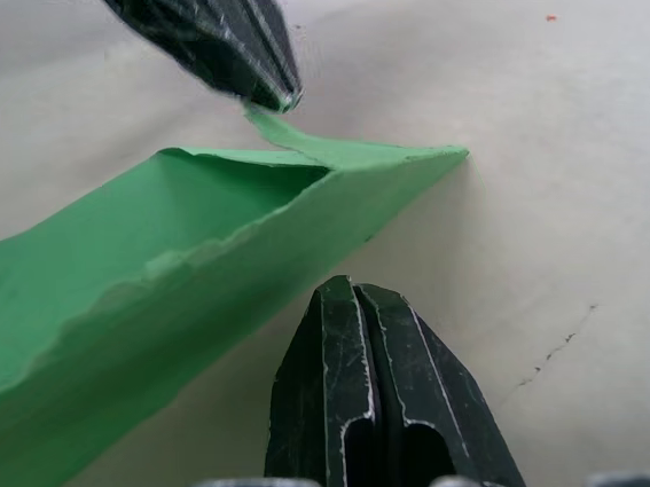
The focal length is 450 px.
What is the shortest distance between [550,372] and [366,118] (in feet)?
0.289

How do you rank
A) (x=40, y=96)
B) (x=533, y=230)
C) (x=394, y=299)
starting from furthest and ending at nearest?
1. (x=40, y=96)
2. (x=533, y=230)
3. (x=394, y=299)

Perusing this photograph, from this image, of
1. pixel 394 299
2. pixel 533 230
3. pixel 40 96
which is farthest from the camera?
pixel 40 96

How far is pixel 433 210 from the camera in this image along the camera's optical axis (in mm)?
116

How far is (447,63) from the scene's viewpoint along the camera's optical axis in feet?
0.501

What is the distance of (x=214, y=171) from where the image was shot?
136 mm

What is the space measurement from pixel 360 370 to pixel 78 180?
0.124 m

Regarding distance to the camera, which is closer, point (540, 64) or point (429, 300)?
point (429, 300)

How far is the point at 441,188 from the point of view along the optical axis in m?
0.120

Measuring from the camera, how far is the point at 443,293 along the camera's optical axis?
10.5 centimetres

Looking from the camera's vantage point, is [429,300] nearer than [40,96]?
Yes

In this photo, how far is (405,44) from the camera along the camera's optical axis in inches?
6.32

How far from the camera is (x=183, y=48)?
0.103m

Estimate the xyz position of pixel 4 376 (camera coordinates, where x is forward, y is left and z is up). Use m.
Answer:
(0.108, 0.078, -0.032)

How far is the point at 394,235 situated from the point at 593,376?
2.03 inches

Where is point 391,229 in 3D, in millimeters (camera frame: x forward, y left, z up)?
(110, -16, 3)

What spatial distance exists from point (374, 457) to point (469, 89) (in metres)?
0.122

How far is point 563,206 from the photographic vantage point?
115mm

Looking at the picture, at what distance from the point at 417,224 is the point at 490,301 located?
0.085ft

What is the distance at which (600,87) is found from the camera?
139 mm

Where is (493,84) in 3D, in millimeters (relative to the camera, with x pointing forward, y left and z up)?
(144, -55, 52)

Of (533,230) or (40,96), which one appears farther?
(40,96)
